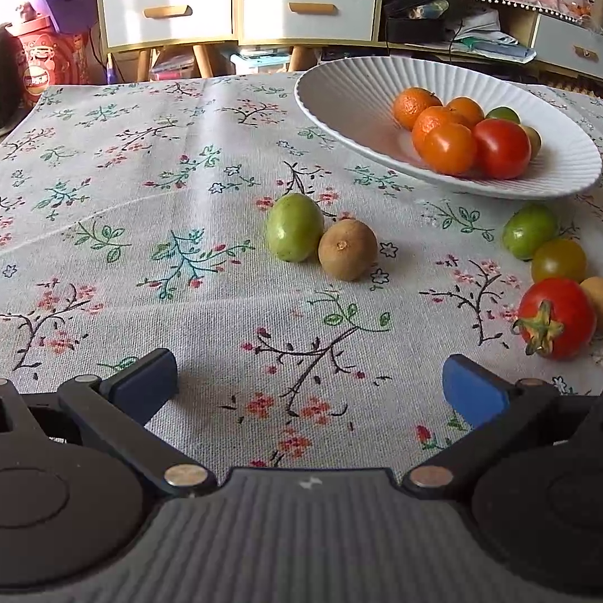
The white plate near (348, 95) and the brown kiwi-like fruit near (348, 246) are 153 mm apart.
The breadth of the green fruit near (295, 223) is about 26 mm.
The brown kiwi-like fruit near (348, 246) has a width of 28 mm.
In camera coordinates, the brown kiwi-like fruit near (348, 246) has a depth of 176 mm.
